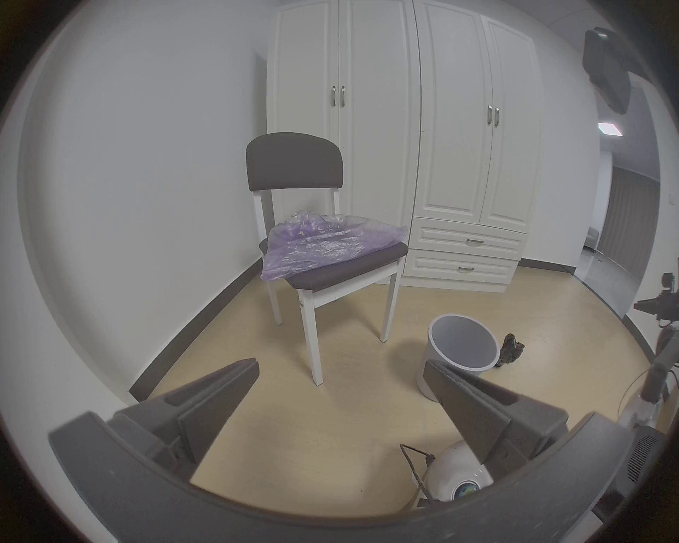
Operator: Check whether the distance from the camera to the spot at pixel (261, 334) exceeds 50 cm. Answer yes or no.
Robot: yes
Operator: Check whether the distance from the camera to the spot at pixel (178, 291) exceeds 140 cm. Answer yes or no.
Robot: no
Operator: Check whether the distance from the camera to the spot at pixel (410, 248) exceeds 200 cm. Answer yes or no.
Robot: no
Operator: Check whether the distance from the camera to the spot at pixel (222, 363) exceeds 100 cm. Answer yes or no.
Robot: no
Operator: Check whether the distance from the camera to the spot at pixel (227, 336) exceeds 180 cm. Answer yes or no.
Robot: no
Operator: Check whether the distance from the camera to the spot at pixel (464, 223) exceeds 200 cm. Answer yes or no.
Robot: no
